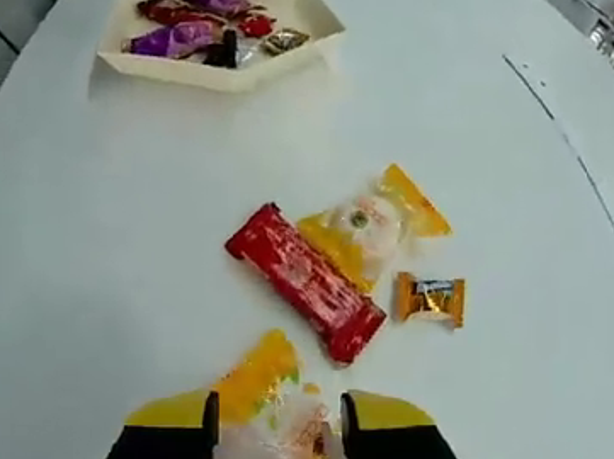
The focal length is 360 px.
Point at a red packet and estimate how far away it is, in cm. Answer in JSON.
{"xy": [271, 243], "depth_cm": 17.6}
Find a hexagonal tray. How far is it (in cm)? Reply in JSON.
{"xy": [296, 5], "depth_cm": 31.2}
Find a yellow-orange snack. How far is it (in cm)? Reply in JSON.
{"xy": [417, 298], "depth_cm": 17.5}
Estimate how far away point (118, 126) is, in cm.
22.1
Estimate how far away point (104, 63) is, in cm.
25.6
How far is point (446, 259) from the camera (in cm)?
20.0
